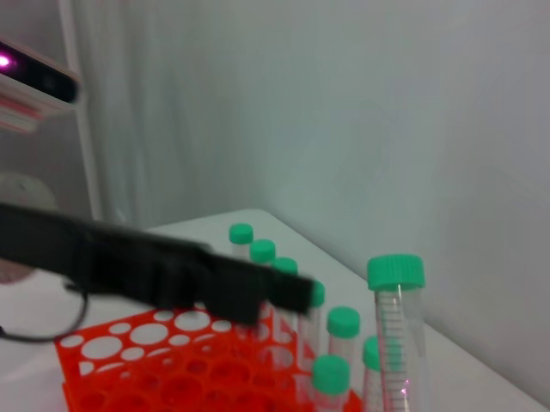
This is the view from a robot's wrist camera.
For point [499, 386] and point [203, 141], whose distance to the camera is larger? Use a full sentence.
Ranking point [499, 386] and point [203, 141] by depth, the farther comes out as point [203, 141].
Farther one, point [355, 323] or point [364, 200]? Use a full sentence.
Of the pair point [355, 323] and point [364, 200], the one farther out is point [364, 200].
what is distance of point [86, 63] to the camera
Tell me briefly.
The camera is separated from point [86, 63] by 1.096m.
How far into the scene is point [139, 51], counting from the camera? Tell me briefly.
The depth of point [139, 51] is 1.078m.
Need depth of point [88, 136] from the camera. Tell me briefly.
The image puts point [88, 136] at a depth of 1.117m.
